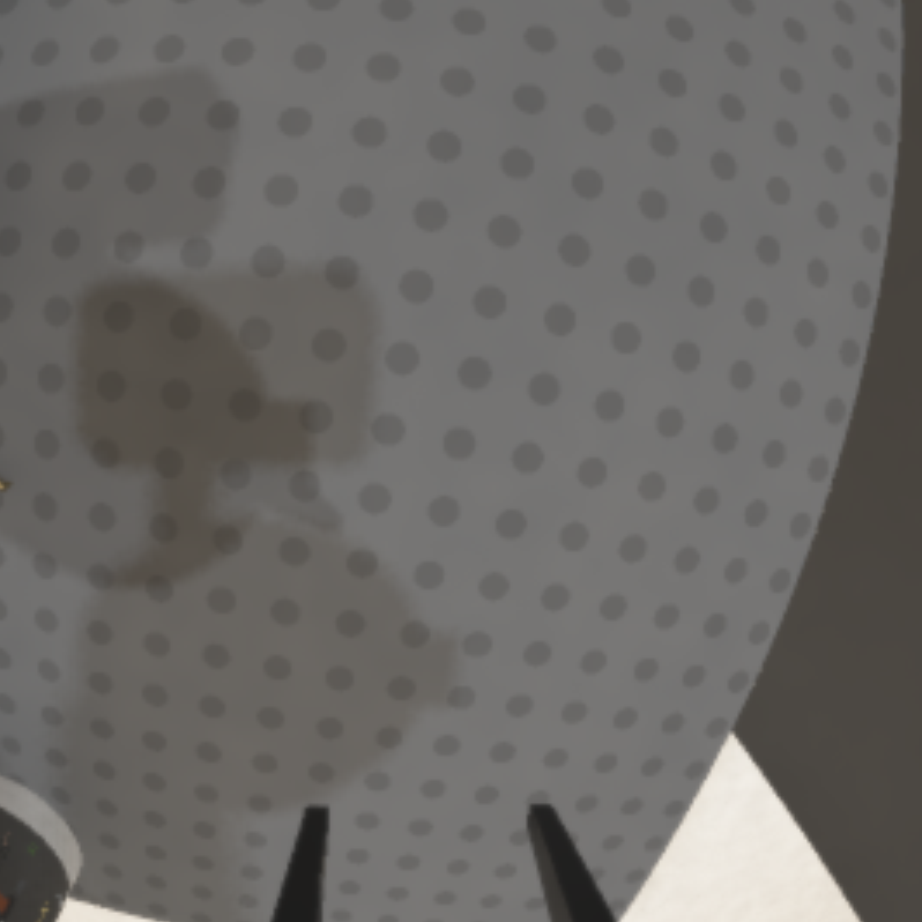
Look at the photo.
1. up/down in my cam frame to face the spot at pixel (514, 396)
Up from the camera's view.
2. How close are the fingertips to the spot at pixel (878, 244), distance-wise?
20.9cm away.
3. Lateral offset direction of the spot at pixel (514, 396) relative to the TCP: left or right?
From what I can see, right.
